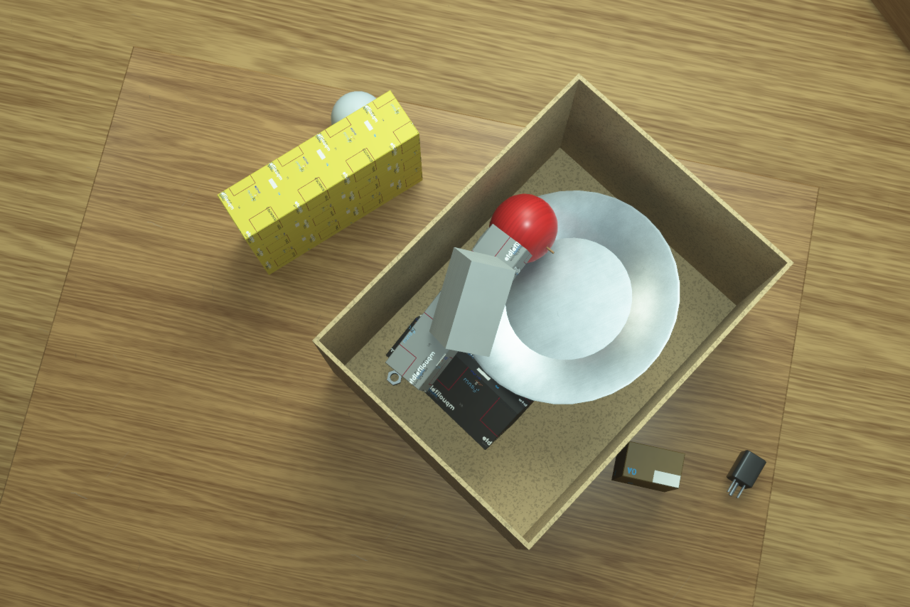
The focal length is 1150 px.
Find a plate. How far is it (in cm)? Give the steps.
Pixel: (586, 305)
Opposite edges: (547, 402), (629, 205)
Span in pixels = √((629 − 547)² + (402 − 205)²) = 213 px
Actual span ≈ 24.1 cm
Distance = focal length × actual span / span in pixels = 1150 × 24.1 / 213 = 130.1 cm
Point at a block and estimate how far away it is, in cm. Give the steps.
Pixel: (471, 302)
Opposite edges: (457, 350), (486, 254)
Span in pixels = √((486 − 457)² + (350 − 254)²) = 100 px
Actual span ≈ 10.2 cm
Distance = focal length × actual span / span in pixels = 1150 × 10.2 / 100 = 117.3 cm
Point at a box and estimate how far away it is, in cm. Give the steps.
Pixel: (326, 183)
Opposite edges: (242, 235), (415, 128)
Span in pixels = √((415 − 242)² + (235 − 128)²) = 203 px
Actual span ≈ 22.2 cm
Distance = focal length × actual span / span in pixels = 1150 × 22.2 / 203 = 125.8 cm
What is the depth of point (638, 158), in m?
1.275
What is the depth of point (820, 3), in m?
2.395
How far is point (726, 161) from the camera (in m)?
2.323
